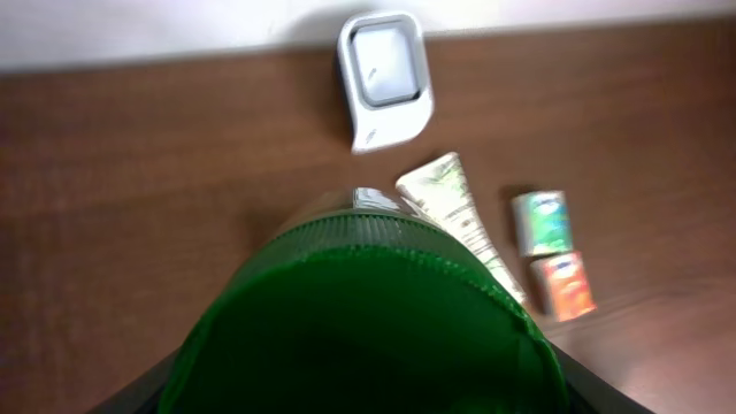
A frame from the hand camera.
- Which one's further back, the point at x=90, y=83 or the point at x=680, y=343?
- the point at x=680, y=343
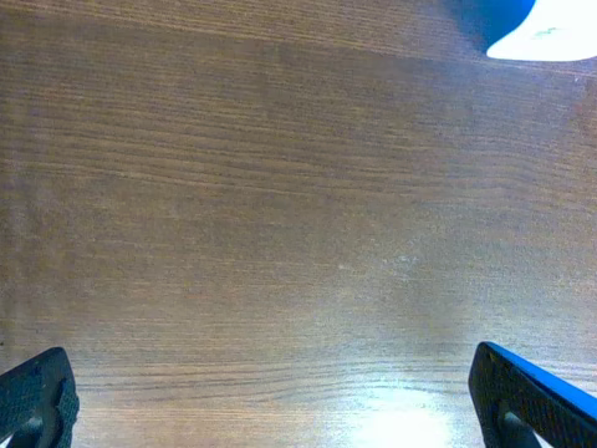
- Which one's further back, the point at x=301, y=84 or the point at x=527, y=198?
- the point at x=527, y=198
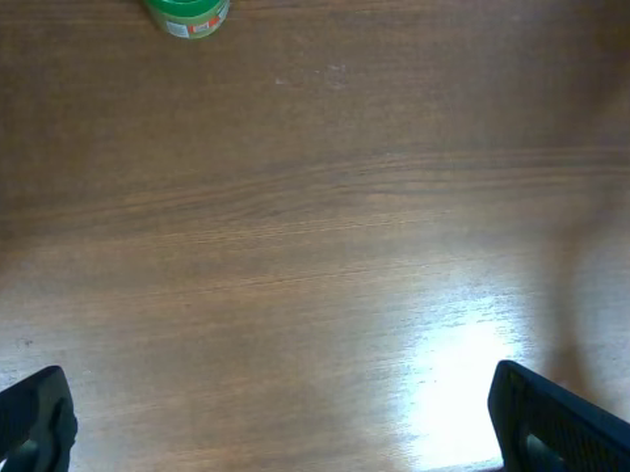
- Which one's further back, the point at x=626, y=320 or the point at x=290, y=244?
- the point at x=626, y=320
